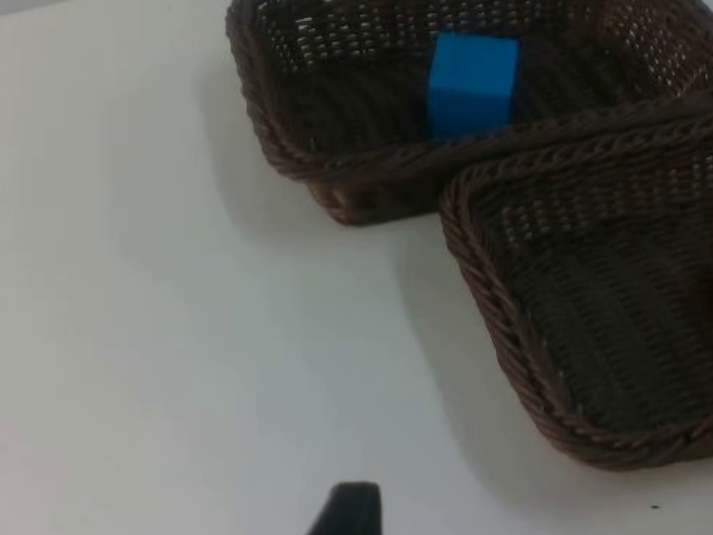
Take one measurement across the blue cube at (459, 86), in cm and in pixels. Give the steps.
Actual size ~ 4.8 cm
Opposite edges: (430, 83), (511, 92)
Size in the image = sqrt((511 - 430)**2 + (92 - 83)**2) = 81 px
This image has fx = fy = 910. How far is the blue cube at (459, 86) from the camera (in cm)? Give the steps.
Distance = focal length * actual size / size in the image = 910 * 4.8 / 81 = 53.9 cm
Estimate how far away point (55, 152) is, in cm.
59.5
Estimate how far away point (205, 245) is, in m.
0.54
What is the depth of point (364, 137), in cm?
57.9
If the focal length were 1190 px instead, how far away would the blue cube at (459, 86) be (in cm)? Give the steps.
Distance = focal length * actual size / size in the image = 1190 * 4.8 / 81 = 70.5 cm
